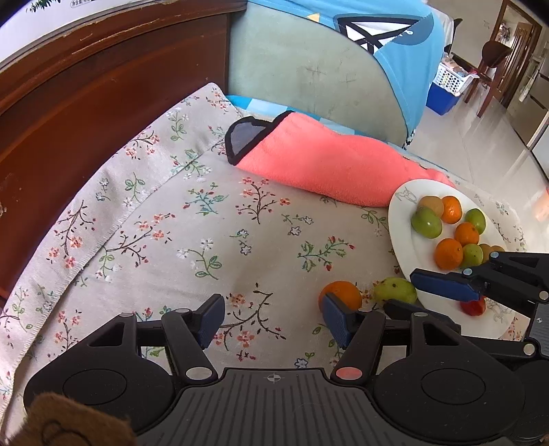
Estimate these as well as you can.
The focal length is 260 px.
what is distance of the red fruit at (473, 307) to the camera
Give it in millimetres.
182 millimetres
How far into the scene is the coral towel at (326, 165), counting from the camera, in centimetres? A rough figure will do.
25 centimetres
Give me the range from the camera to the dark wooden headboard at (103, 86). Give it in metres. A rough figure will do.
0.17 metres
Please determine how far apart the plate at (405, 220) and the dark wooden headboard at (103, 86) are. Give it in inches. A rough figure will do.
13 inches
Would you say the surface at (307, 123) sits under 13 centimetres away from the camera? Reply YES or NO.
NO
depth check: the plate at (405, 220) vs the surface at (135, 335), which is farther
the plate at (405, 220)
